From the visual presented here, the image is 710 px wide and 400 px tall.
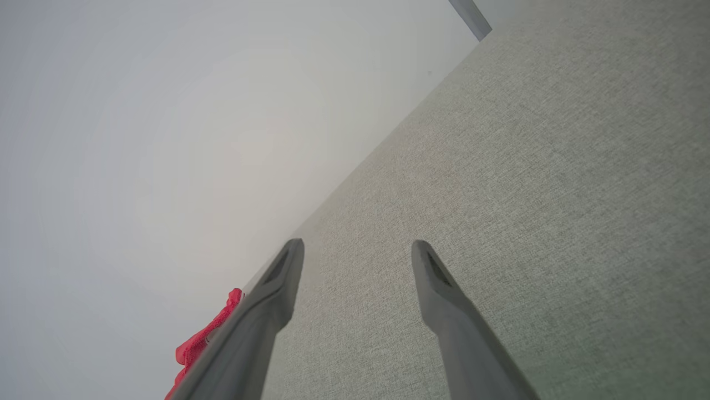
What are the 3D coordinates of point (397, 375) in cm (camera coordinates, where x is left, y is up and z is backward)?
(-2.9, -10.7, -18.6)

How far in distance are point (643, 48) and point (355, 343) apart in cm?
28.7

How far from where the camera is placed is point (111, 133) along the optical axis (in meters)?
0.63

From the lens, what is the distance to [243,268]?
36.22 inches

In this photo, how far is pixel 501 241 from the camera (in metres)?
0.17

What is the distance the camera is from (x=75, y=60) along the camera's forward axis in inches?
21.04

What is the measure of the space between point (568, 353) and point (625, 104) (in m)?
0.14

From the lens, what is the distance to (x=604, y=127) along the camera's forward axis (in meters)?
0.16

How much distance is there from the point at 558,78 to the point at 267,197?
677 millimetres

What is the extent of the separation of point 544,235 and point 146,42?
739 mm

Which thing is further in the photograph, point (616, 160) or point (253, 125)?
point (253, 125)

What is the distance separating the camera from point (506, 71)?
255 millimetres

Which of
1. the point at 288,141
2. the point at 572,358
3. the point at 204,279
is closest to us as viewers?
the point at 572,358

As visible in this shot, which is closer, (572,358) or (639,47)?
(572,358)

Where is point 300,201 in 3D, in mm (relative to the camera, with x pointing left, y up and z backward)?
(153, 50, -760)

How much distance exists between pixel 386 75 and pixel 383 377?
55.8 centimetres

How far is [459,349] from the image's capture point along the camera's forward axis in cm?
6.6

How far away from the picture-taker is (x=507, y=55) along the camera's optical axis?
0.879 ft

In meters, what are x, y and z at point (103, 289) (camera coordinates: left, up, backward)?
(0.939, -0.259, -0.985)

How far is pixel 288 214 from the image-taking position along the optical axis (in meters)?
0.79

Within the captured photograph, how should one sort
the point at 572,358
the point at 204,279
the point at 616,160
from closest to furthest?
the point at 572,358
the point at 616,160
the point at 204,279

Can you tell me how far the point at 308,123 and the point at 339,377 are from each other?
0.54m
